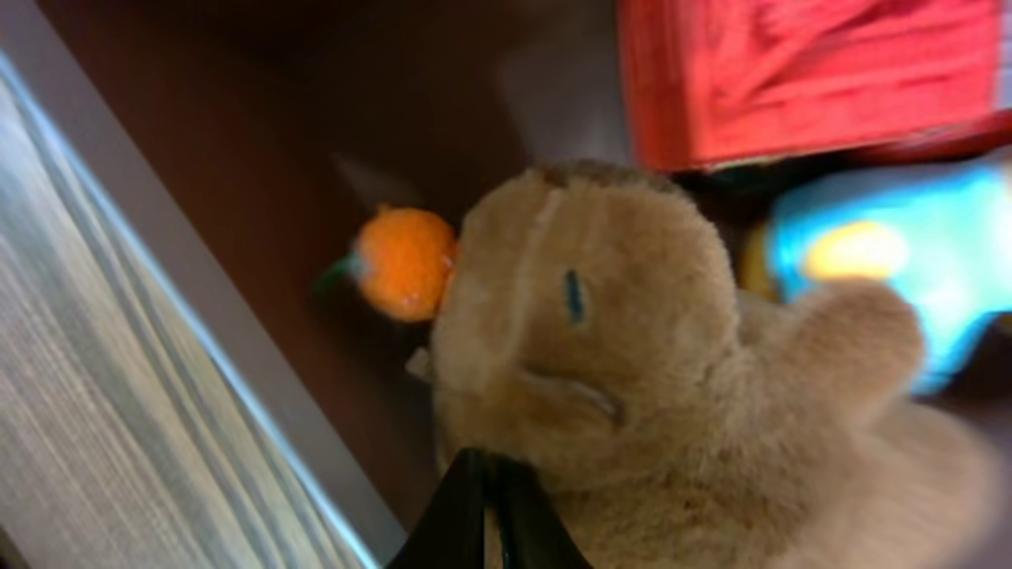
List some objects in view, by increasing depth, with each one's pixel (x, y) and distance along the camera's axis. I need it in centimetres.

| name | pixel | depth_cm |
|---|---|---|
| brown plush toy | [593, 331] | 8.6 |
| blue yellow package | [940, 234] | 9.8 |

